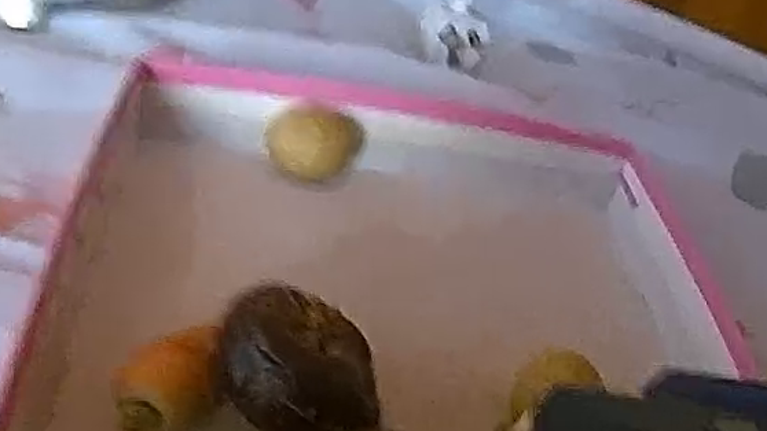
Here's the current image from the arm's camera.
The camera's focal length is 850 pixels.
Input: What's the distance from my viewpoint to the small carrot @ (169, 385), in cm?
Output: 18.5 centimeters
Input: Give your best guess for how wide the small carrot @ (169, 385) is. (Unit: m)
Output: 0.023 meters
